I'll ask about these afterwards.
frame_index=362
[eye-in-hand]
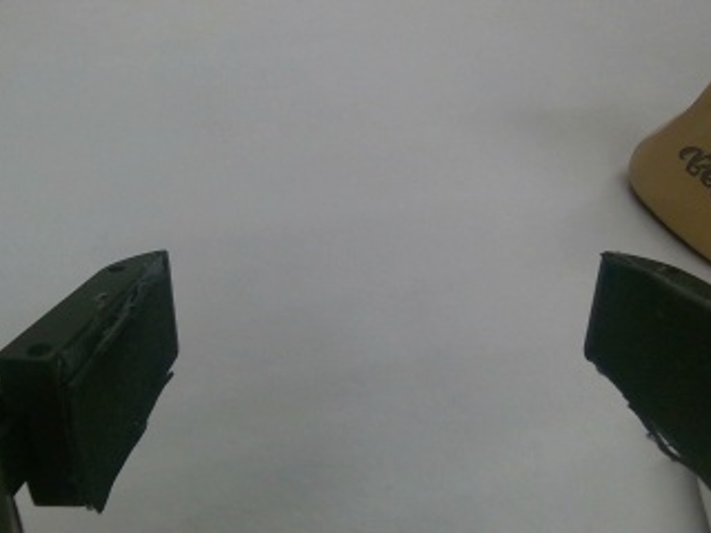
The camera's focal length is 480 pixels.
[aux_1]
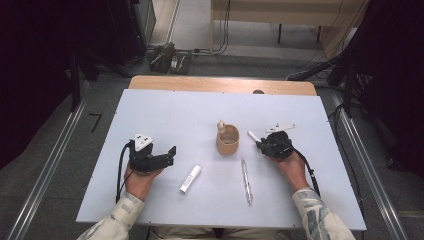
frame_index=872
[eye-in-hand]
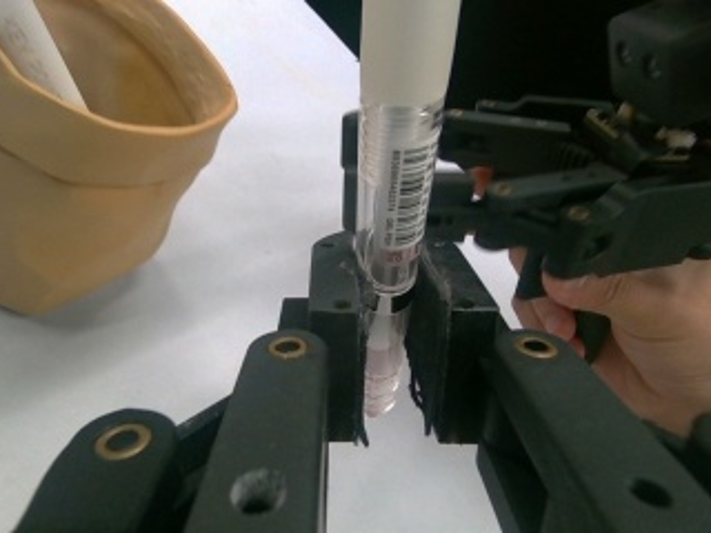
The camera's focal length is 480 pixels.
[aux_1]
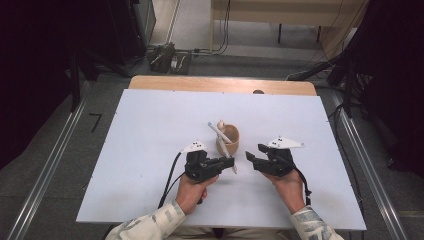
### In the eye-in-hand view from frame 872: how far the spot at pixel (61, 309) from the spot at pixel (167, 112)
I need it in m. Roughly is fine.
roughly 0.07m

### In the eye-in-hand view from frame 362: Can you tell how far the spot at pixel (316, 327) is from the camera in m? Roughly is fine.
roughly 0.17m

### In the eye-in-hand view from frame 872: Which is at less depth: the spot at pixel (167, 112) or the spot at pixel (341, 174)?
the spot at pixel (167, 112)

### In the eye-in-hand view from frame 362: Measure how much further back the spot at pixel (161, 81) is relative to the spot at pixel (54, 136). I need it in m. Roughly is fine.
roughly 0.03m

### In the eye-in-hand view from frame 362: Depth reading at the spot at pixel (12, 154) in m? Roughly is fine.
roughly 0.20m

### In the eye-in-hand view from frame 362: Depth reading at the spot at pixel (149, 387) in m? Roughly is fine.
roughly 0.08m

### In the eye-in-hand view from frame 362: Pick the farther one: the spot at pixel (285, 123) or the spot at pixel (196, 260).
the spot at pixel (285, 123)

